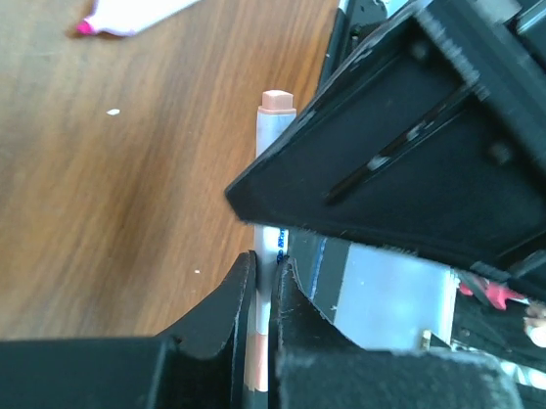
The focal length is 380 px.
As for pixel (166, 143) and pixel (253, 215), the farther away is pixel (166, 143).
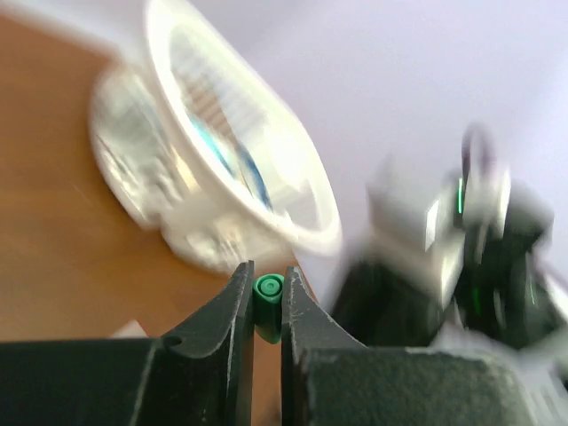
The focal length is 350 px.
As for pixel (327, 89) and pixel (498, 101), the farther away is pixel (327, 89).
